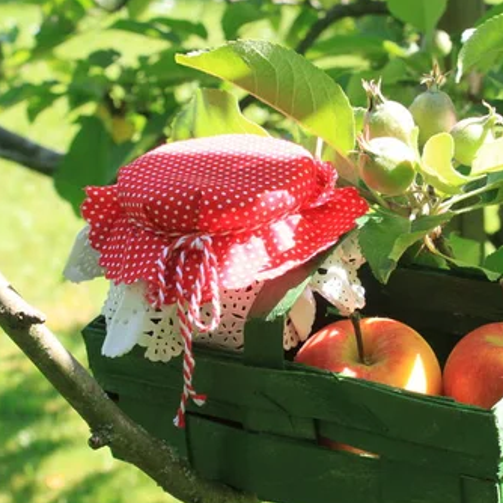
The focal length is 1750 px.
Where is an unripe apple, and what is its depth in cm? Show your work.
Pixel: (386, 116)
Edges: (365, 82), (410, 143)
Span in pixels = sqrt((410 - 365)^2 + (143 - 82)^2) = 76 px
Actual span ≈ 3.6 cm
Depth = focal length * actual span / span in pixels = 1750 * 3.6 / 76 = 82.9 cm
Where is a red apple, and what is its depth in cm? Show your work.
Pixel: (377, 357)
Edges: (301, 347), (440, 369)
Span in pixels = sqrt((440 - 301)^2 + (369 - 347)^2) = 141 px
Actual span ≈ 7.1 cm
Depth = focal length * actual span / span in pixels = 1750 * 7.1 / 141 = 88.1 cm
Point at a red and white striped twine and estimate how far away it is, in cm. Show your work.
Pixel: (190, 304)
Edges: (184, 426), (190, 234)
Span in pixels = sqrt((190 - 184)^2 + (426 - 234)^2) = 192 px
Actual span ≈ 9.1 cm
Depth = focal length * actual span / span in pixels = 1750 * 9.1 / 192 = 82.9 cm
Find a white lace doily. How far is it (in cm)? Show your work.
Pixel: (232, 301)
Edges: (103, 313), (362, 295)
Span in pixels = sqrt((362 - 103)^2 + (313 - 295)^2) = 260 px
Actual span ≈ 12.8 cm
Depth = focal length * actual span / span in pixels = 1750 * 12.8 / 260 = 86.2 cm
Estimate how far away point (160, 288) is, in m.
0.83
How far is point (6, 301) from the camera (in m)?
0.80
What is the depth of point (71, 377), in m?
0.83
